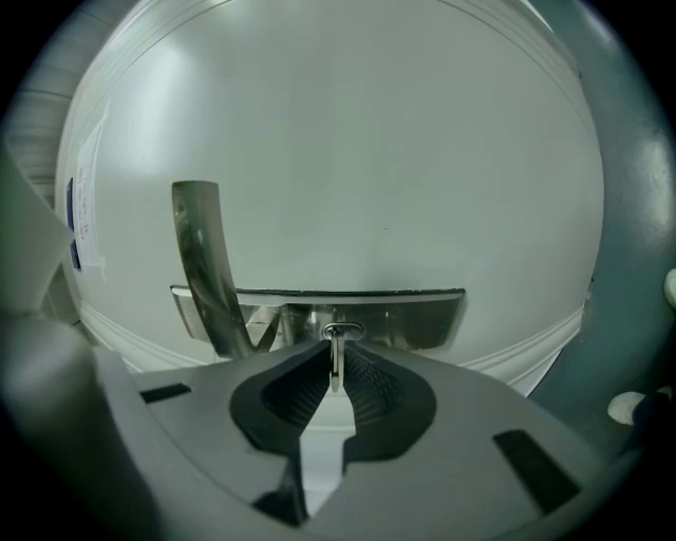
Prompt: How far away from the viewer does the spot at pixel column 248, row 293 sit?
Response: approx. 136 millimeters

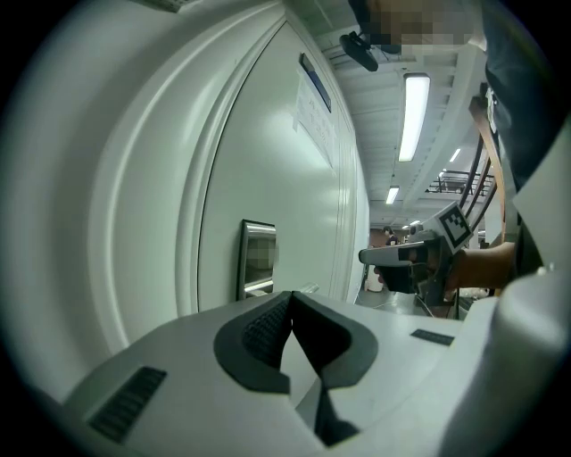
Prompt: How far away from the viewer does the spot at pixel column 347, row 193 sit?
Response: approx. 783 millimeters

